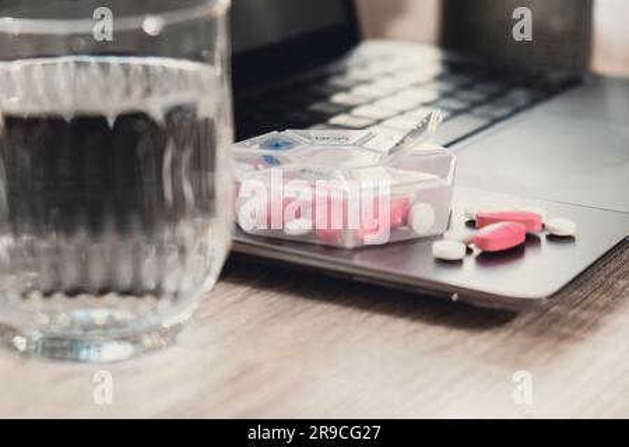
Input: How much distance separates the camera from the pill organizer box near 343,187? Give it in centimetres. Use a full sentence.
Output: From where the picture was taken, the pill organizer box near 343,187 is about 69.6 centimetres away.
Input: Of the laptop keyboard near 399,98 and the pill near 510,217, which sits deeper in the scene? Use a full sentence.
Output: Of the pair the laptop keyboard near 399,98 and the pill near 510,217, the one farther out is the laptop keyboard.
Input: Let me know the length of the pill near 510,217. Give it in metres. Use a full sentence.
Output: The object referred to as the pill near 510,217 is roughly 0.024 metres long.
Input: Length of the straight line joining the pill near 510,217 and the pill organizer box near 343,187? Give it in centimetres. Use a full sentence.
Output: The real-world distance between the pill near 510,217 and the pill organizer box near 343,187 is approximately 6.6 centimetres.
